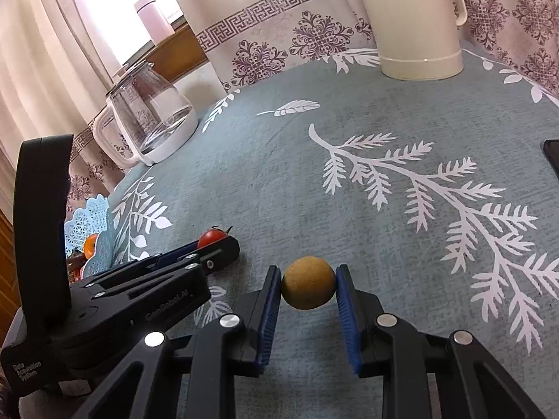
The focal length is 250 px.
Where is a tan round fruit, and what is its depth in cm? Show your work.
Position in the image: (308, 282)
Endpoints: (308, 256), (308, 310)
Size in the image = 310 − 256 = 54 px
Actual size ≈ 2.6 cm
Distance from the camera = focal length × actual size / size in the image = 250 × 2.6 / 54 = 12.0 cm
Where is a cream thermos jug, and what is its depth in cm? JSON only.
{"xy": [413, 6], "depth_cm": 20.7}
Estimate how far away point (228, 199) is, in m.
0.245
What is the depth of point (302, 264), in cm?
11.7
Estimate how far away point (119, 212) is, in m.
0.353
